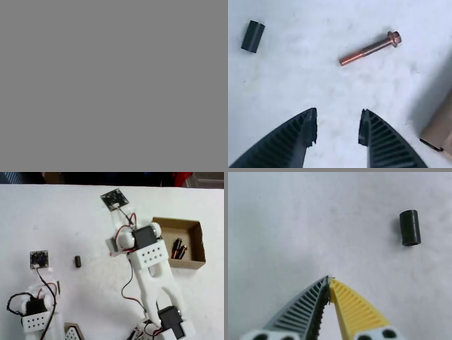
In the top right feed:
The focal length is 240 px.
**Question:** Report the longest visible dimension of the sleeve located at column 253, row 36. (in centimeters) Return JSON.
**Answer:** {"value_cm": 3.4}

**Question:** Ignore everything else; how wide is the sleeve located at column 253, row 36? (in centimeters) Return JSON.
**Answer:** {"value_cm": 1.7}

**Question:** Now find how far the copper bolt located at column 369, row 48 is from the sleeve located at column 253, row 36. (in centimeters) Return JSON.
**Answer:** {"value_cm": 12.8}

